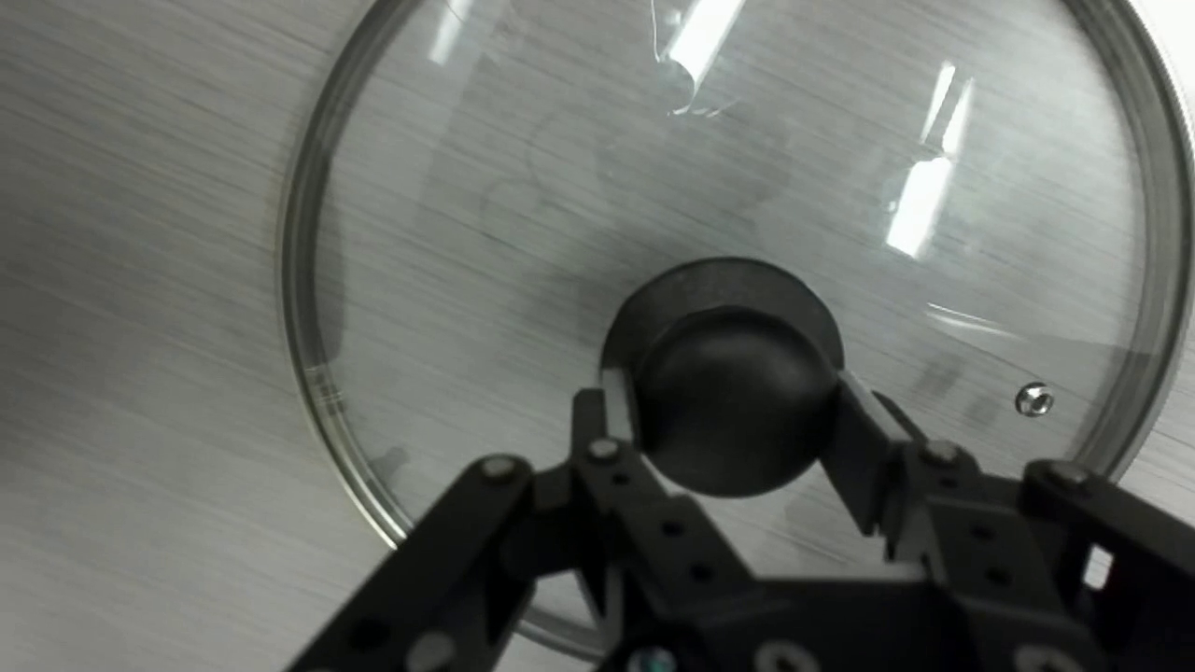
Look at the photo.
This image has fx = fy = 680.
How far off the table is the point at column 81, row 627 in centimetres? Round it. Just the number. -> 0
